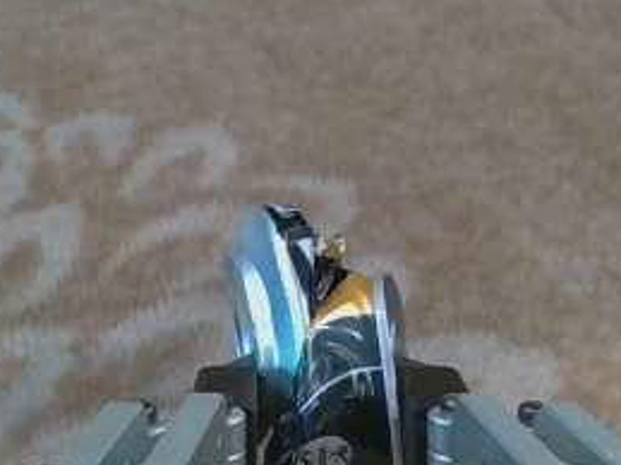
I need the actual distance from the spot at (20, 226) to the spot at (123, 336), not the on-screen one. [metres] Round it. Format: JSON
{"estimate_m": 0.07}
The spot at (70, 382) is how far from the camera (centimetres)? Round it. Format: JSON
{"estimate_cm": 27}
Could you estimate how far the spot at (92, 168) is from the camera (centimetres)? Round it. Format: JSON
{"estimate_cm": 35}
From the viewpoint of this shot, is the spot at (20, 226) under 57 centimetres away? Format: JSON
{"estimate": true}
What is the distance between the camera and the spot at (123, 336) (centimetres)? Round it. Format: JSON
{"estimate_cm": 28}
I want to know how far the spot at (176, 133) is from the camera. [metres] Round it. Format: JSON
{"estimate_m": 0.37}
